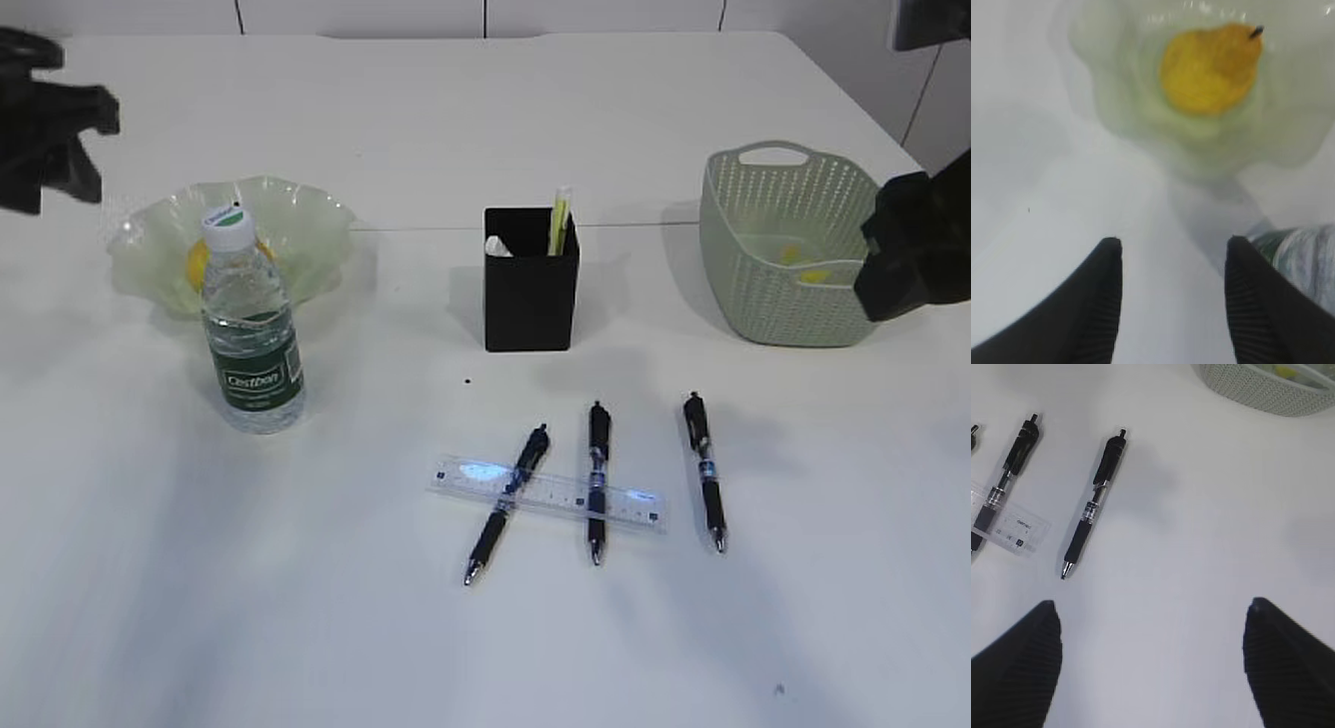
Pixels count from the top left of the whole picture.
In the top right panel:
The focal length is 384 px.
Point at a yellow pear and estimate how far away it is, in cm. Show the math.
Position in the image: (1211, 67)
Endpoints: (1210, 29), (1210, 115)
Apparent size = 115 − 29 = 86 px
Real size ≈ 6.2 cm
Distance = focal length × real size / apparent size = 384 × 6.2 / 86 = 27.7 cm
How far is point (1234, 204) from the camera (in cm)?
31.2
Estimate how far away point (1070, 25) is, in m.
0.33
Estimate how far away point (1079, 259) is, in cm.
28.4
